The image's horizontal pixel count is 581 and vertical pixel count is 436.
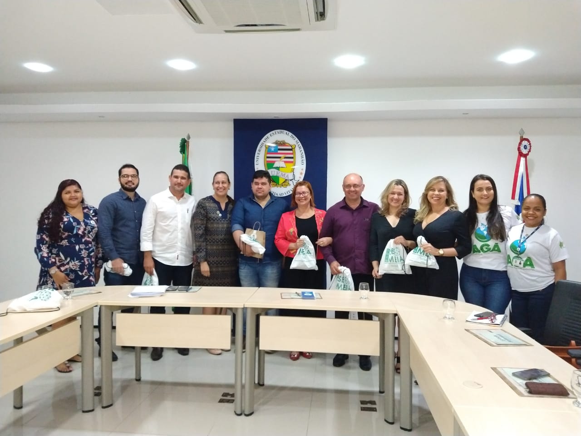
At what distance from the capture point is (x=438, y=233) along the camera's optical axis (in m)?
3.08

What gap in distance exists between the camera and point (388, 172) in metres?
4.46

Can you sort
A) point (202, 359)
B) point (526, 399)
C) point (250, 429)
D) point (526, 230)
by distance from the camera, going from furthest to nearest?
point (202, 359), point (526, 230), point (250, 429), point (526, 399)

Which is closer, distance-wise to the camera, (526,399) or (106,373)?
(526,399)

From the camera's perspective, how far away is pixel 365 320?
253 centimetres

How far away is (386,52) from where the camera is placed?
3.26 metres

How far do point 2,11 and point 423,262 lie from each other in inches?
134

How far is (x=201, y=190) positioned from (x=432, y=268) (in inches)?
109

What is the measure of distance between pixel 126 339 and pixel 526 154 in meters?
4.19

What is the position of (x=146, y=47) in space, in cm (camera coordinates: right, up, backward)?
(-116, 138, -318)

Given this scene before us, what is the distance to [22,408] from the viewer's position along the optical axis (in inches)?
106

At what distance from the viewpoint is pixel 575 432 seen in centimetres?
113

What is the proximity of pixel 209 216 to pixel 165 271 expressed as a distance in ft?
2.18

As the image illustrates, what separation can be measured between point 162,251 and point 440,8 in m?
2.97

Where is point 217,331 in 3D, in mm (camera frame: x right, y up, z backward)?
(-486, -755, -2633)

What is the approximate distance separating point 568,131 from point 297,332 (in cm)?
378

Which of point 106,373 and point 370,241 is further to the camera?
point 370,241

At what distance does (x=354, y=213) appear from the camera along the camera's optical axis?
3.46m

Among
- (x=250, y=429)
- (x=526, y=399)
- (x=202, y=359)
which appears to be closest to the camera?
(x=526, y=399)

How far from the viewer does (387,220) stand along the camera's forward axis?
3.30 meters

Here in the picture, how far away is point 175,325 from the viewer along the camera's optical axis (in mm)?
2664

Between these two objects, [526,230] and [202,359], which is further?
[202,359]

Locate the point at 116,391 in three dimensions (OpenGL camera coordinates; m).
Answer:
(-1.30, -1.30, -2.96)
